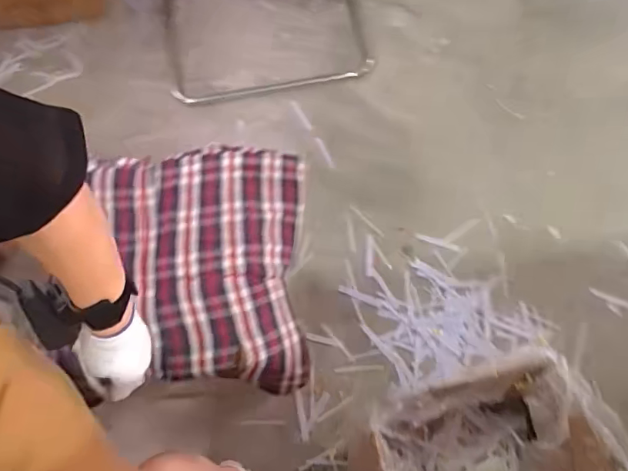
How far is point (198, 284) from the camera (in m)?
0.668
